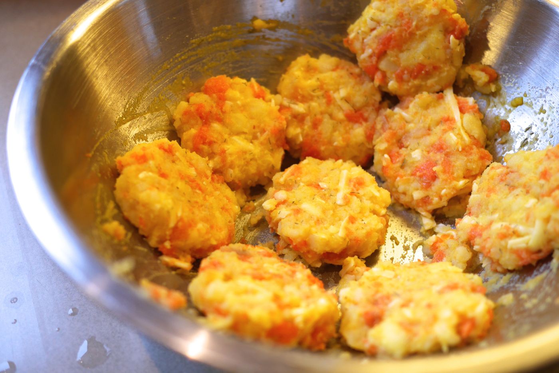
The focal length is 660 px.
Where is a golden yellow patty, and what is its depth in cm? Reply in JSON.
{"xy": [413, 308], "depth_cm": 26.8}
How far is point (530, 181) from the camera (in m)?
0.306
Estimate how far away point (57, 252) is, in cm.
24.8
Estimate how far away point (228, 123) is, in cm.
35.9
